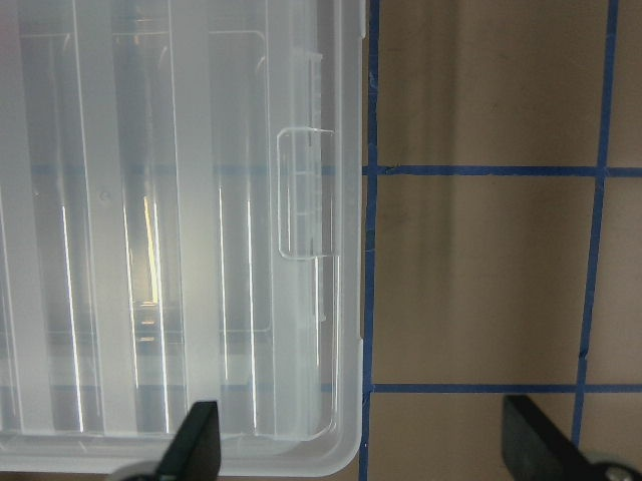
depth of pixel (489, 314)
19.8 inches.

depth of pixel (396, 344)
20.0 inches.

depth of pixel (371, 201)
19.1 inches.

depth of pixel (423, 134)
18.7 inches.

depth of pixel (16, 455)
13.2 inches.

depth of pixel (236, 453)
13.8 inches.

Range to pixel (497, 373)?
20.2 inches.

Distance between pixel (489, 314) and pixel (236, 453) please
11.8 inches.

